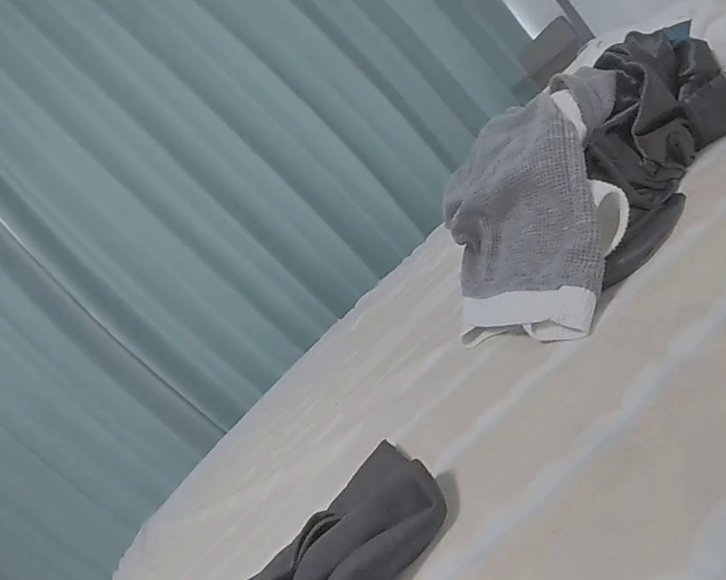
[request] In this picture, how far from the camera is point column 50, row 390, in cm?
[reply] 166.6 centimeters.
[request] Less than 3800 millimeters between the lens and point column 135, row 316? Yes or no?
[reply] Yes.
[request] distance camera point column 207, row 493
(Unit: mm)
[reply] 767 millimeters.
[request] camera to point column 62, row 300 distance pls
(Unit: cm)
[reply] 161.9 centimeters.
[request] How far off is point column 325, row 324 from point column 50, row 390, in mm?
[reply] 1107 millimeters.
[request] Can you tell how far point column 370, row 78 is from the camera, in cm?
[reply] 152.9 centimeters.
